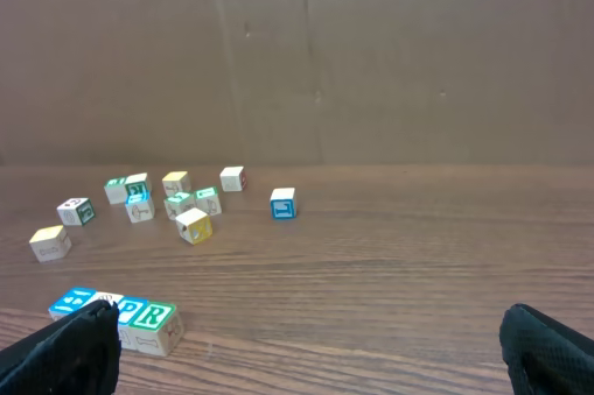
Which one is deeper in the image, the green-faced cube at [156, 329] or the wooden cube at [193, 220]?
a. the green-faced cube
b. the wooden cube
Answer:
b
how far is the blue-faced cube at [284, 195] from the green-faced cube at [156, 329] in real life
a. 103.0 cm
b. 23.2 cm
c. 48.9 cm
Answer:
b
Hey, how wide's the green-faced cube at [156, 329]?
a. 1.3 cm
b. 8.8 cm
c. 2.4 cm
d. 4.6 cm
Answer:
d
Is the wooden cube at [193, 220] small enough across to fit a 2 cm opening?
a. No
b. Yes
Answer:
a
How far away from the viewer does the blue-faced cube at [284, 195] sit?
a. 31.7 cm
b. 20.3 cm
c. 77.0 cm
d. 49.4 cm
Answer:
d
